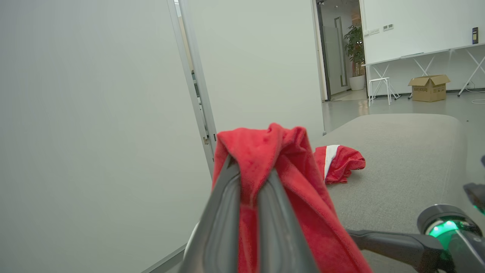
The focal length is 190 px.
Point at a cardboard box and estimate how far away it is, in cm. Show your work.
Position in the image: (428, 85)
Edges: (428, 75), (430, 101)
Apparent size = √((430 − 428)² + (101 − 75)²) = 26 px
Physical size ≈ 38.2 cm
Depth = focal length × physical size ÷ apparent size = 190 × 38.2 ÷ 26 = 279.2 cm
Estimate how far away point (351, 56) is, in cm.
452.7
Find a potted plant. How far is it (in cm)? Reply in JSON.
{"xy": [354, 46], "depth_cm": 437.2}
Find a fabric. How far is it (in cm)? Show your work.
Position in the image: (339, 159)
Edges: (338, 145), (340, 182)
Apparent size = √((340 − 338)² + (182 − 145)²) = 37 px
Physical size ≈ 10.7 cm
Depth = focal length × physical size ÷ apparent size = 190 × 10.7 ÷ 37 = 54.9 cm
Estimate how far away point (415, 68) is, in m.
2.939
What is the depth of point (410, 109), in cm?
255.5
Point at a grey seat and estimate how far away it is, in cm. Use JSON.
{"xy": [411, 144], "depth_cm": 65.4}
